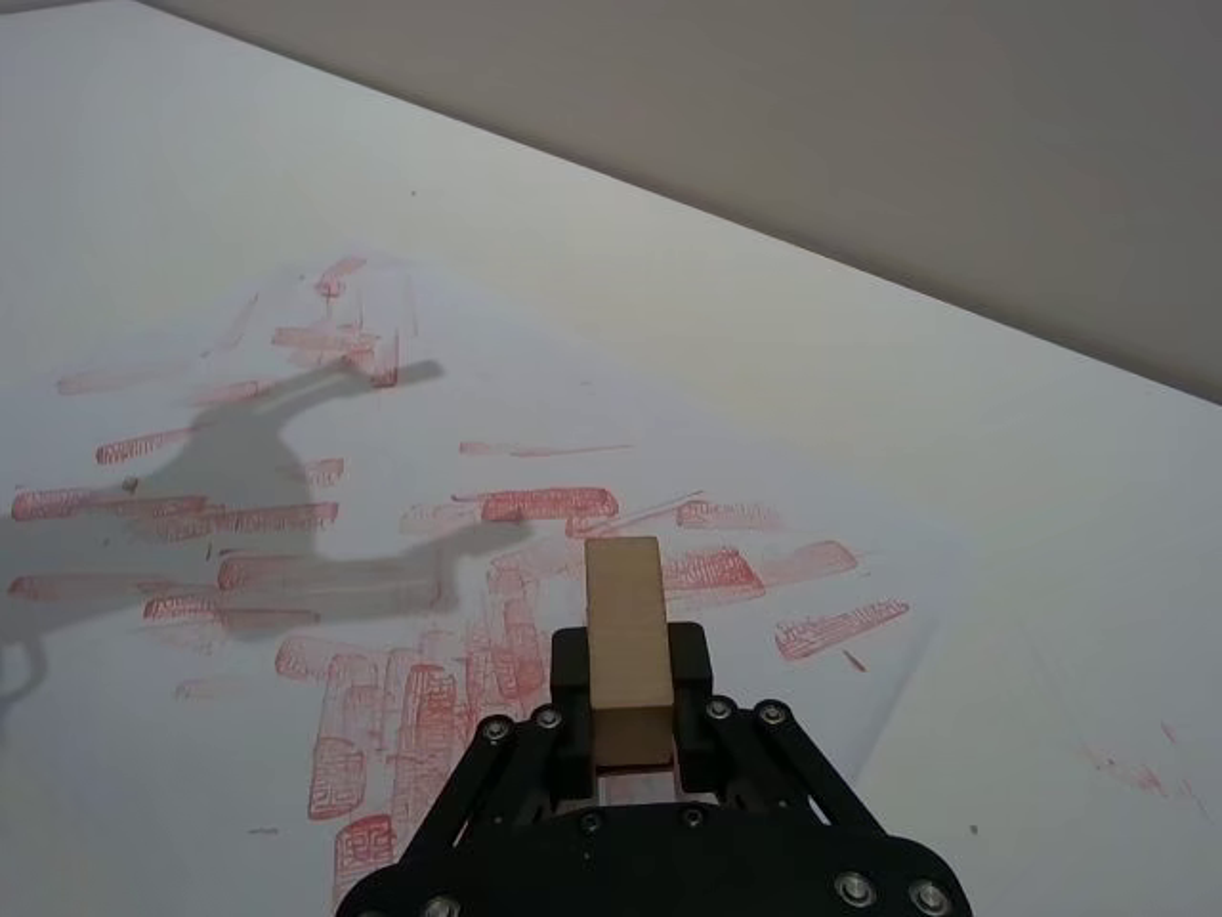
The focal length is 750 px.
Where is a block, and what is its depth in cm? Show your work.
Location: (625, 602)
Edge pixels: (625, 537), (634, 766)
Size in the image = sqrt((634 - 625)**2 + (766 - 537)**2) = 229 px
Real size ~ 4.9 cm
Depth = focal length * real size / size in the image = 750 * 4.9 / 229 = 16.0 cm
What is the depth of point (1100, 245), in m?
0.307
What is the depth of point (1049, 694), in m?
0.199
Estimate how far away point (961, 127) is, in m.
0.314
